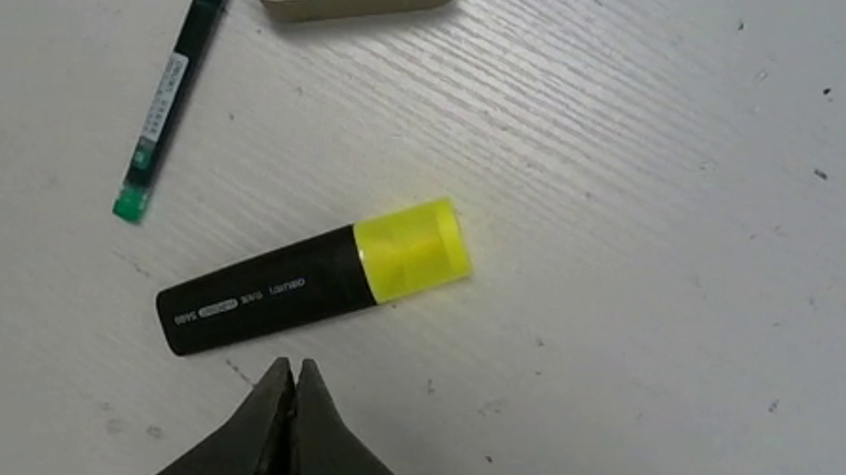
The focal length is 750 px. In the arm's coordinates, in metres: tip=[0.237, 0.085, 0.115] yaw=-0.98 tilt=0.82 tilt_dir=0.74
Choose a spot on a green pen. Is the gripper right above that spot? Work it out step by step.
Green pen: pixel (149, 147)
Spot straight below the gripper: (353, 318)
Error right in the picture ≈ -0.070 m
Error up in the picture ≈ 0.057 m
Picture right, in the arm's axes = (cos(yaw), sin(yaw)) = (cos(-0.98), sin(-0.98)) = (0.557, -0.830)
Picture up, in the arm's axes = (-sin(yaw), cos(yaw)) = (0.830, 0.557)
Move = error right × picture right + error up × picture up = -0.070 × (0.557, -0.830) + 0.057 × (0.830, 0.557) = (0.008, 0.090) m
New position = tip + move = (0.237, 0.085) + (0.008, 0.090) = (0.245, 0.175) m
Length of the move = √(0.008² + 0.090²) = 0.090 m
Lined up (within 0.02 m)? 0.090 ≥ 0.02, so no
